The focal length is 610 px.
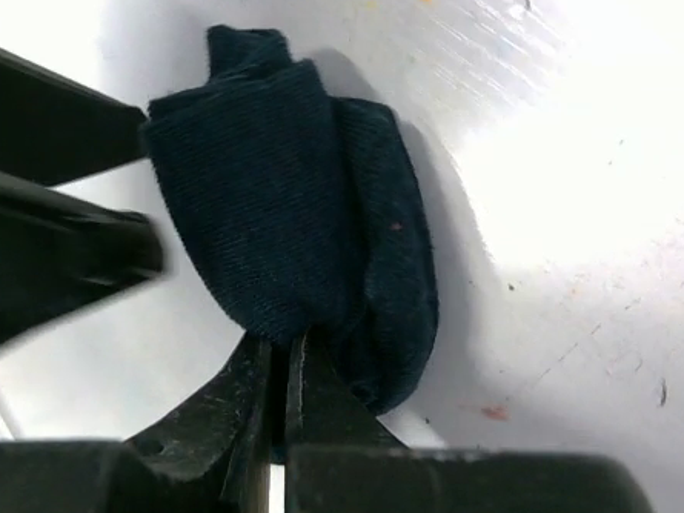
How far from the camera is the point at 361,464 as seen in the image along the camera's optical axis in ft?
0.11

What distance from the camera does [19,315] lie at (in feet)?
0.36

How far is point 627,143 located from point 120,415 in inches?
8.53

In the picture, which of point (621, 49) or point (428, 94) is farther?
point (428, 94)

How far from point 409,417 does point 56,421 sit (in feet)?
0.70

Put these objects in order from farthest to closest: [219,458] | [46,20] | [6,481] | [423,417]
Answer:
1. [46,20]
2. [423,417]
3. [219,458]
4. [6,481]

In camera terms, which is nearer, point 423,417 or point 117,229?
point 117,229

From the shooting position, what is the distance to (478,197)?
0.13 m

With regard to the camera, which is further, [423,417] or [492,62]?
[423,417]

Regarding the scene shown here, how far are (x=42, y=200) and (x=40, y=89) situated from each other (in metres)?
0.06

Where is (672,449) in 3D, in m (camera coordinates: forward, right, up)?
(0.116, 0.062, -0.036)

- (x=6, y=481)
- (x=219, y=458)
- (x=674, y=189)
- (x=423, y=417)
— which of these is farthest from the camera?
(x=423, y=417)

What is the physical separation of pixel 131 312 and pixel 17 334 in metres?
0.11

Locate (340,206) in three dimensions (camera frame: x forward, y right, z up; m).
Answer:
(0.127, -0.001, 0.010)

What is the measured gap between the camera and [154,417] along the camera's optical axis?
0.23m

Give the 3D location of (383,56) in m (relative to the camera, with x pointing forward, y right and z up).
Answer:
(0.135, 0.009, 0.045)

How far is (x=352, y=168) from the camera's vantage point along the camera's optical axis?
129mm

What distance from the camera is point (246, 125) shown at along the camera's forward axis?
0.388 ft

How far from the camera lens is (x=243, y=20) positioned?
0.16 m

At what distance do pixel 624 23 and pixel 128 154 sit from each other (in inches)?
4.76

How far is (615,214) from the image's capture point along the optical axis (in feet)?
0.37

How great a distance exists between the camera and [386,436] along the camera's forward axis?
8.0 centimetres
